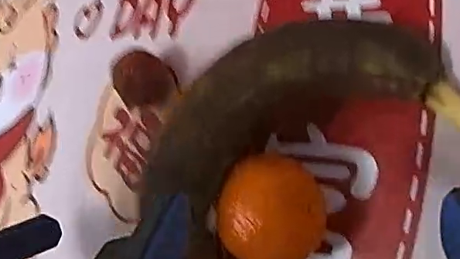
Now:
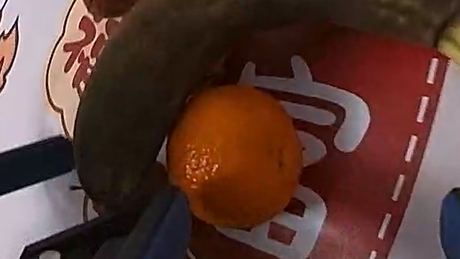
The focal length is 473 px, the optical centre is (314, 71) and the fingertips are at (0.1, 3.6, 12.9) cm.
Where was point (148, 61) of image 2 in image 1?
[197, 148]
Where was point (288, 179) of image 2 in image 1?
[316, 226]
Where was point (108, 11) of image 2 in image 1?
[141, 103]
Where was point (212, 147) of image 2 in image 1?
[249, 207]
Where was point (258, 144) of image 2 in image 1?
[287, 200]
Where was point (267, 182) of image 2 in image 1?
[298, 230]
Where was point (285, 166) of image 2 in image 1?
[313, 216]
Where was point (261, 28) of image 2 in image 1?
[282, 108]
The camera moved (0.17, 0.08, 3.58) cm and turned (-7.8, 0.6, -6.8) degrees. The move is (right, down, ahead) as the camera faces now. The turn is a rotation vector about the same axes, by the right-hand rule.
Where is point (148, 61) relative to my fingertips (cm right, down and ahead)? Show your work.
Same point in image 1: (197, 148)
Lens distortion: small
Corrected for the turn = (197, 148) rotated by (7.8, -0.6, 6.8) degrees = (189, 69)
Parallax in x = 189 - 148 = 41 px
Pixels from centre = 189 - 314 = -125 px
Depth = (focal length × move right - pixels from centre × move ahead) / parallax = (473 × 0.17 - (-125) × 3.58) / 41 = (80.41 - (-447.5)) / 41 = 527.91 / 41 = 12.9 cm
Right of the camera ≈ -4.8 cm
Down from the camera ≈ -0.3 cm
Offset = (right, down, depth) - fingertips = (-4.8, -0.3, 12.9) - (0.1, 3.6, 12.9) = (-4.9, -3.9, 0.0) cm
Between the fingers? no
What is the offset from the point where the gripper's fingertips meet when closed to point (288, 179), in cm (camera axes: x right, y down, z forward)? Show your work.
Same point in image 1: (316, 226)
Lens distortion: too large to triangulate
Depth by eye ≈ 14.0 cm
Right of the camera = (x - centre x) × depth / focal length = (288 - 314) × 14.0 / 473 = -0.8 cm
Down from the camera = (y - centre y) × depth / focal length = (179 - 71) × 14.0 / 473 = 3.2 cm
Offset = (right, down, depth) - fingertips = (-0.8, 3.2, 14.0) - (0.1, 3.6, 12.9) = (-0.9, -0.4, 1.1) cm
Between the fingers? maybe
